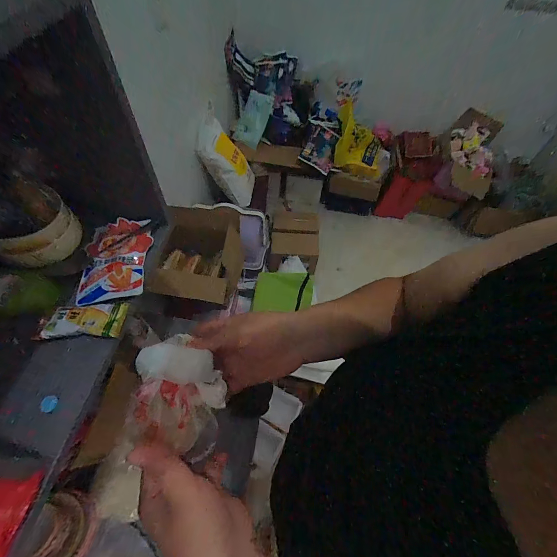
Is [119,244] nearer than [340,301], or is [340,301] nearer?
[340,301]

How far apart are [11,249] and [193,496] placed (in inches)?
16.30

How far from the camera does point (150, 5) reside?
305mm

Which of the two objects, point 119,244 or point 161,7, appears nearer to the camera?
point 161,7

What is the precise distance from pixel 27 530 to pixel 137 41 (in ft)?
2.742

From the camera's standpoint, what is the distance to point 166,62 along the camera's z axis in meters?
0.384

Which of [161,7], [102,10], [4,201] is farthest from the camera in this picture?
[4,201]

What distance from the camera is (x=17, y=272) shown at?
0.425m

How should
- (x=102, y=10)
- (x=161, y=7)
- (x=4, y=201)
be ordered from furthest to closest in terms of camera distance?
(x=4, y=201) → (x=102, y=10) → (x=161, y=7)

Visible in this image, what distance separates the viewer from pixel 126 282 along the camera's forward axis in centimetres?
44.6

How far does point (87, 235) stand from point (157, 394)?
38.2cm

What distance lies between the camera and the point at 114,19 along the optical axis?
34.8 centimetres

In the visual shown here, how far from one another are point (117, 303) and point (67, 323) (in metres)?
0.064

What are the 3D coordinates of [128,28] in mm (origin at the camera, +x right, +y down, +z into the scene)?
(-179, -298, 353)

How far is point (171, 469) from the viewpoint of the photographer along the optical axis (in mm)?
215

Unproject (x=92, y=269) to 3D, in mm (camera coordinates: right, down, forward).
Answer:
(-290, -14, 461)

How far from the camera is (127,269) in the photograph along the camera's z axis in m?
0.454

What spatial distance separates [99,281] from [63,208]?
11.3 centimetres

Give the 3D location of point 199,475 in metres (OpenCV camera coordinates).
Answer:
(-0.061, 0.153, 0.229)

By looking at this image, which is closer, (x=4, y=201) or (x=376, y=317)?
(x=376, y=317)

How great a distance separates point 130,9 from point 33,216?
0.291m

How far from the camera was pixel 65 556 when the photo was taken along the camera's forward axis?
57.3cm

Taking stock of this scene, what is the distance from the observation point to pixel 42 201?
41.6 centimetres
